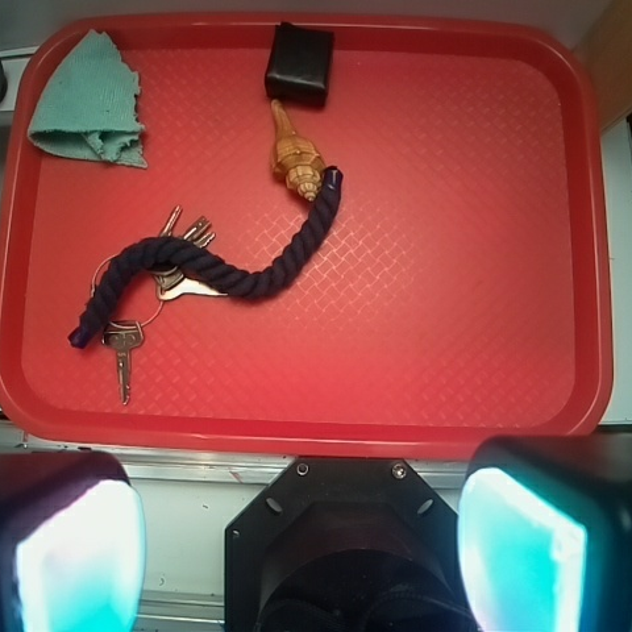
The true width of the black box at (299, 63) is 1.7 inches.
The distance from the black box at (299, 63) to the blue cloth at (86, 105) is 5.9 inches.
